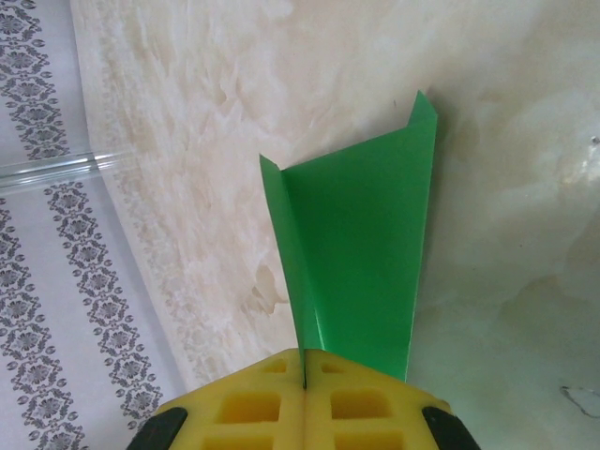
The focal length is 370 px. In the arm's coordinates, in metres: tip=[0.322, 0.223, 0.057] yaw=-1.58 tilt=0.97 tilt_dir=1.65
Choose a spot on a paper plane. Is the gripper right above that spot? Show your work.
Paper plane: pixel (365, 254)
Spot straight below the gripper: (420, 300)
Error right in the picture ≈ -0.021 m
Error up in the picture ≈ 0.008 m
Picture right, in the arm's axes = (cos(yaw), sin(yaw)) = (cos(-1.58), sin(-1.58)) = (-0.009, -1.000)
Picture up, in the arm's axes = (-sin(yaw), cos(yaw)) = (1.000, -0.009)
Move = error right * picture right + error up * picture up = -0.021 * (-0.009, -1.000) + 0.008 * (1.000, -0.009) = (0.008, 0.021) m
Target = tip + move = (0.322, 0.223) + (0.008, 0.021) = (0.330, 0.244) m
Distance to move = sqrt(0.008^2 + 0.021^2) = 0.022 m
Lined up (within 0.02 m)? 0.022 >= 0.02, so no
